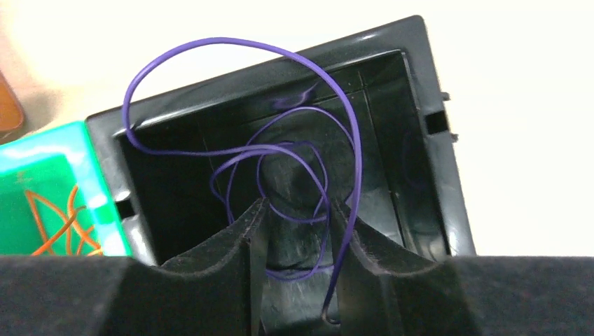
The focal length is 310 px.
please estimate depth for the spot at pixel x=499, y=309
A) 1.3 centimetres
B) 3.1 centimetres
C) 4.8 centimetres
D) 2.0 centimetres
B
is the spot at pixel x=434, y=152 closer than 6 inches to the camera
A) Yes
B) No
A
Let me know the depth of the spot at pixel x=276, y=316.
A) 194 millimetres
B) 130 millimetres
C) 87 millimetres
A
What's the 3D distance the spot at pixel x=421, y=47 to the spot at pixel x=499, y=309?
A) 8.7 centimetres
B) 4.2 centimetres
A
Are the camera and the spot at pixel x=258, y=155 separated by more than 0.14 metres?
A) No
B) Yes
B
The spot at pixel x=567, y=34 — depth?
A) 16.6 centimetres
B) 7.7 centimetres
A
